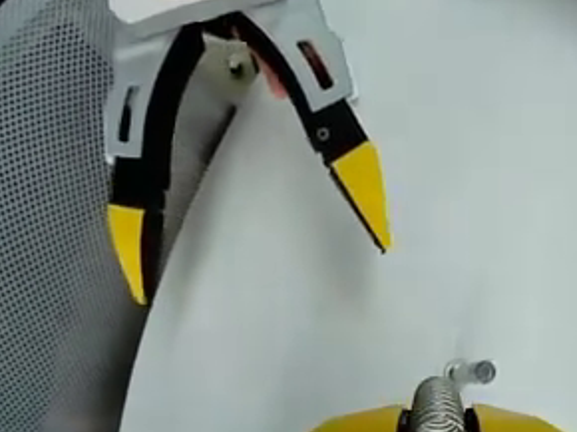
1. How far into the scene is point (74, 349), counting from the camera?
1. 8.3 centimetres
2. 24.6 centimetres
3. 14.3 centimetres
2
2. Tell me the distance from the viewpoint to point (337, 110).
1. 17.8 centimetres
2. 26.2 centimetres
1
3. Between point (68, 142) and point (315, 70), what's closest to the camera?
1. point (315, 70)
2. point (68, 142)
1
